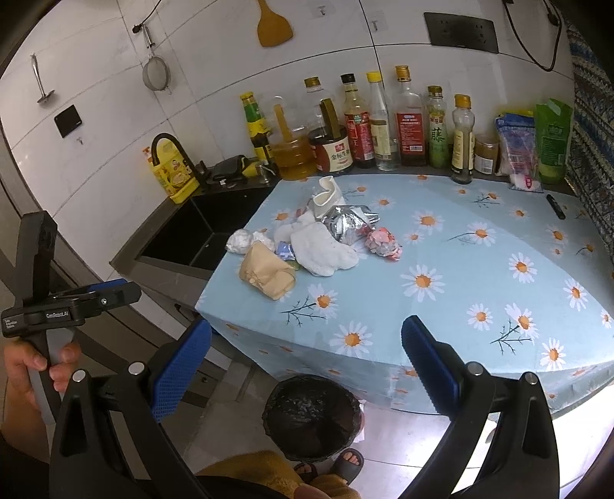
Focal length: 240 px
Hey, which is nearer the camera, the point at (377, 251) or the point at (236, 339)? It's the point at (377, 251).
Hey, which is nearer the camera, the point at (407, 188) or the point at (125, 217)? It's the point at (407, 188).
Hey, which is nearer the camera, the point at (317, 99) or the point at (243, 113)? It's the point at (317, 99).
Taking 0.88 m as the threshold, is the point at (271, 63) beyond it from the camera? nope
If you stretched a string from the point at (125, 217) straight to the point at (243, 113), how long would it be? About 0.539 m.
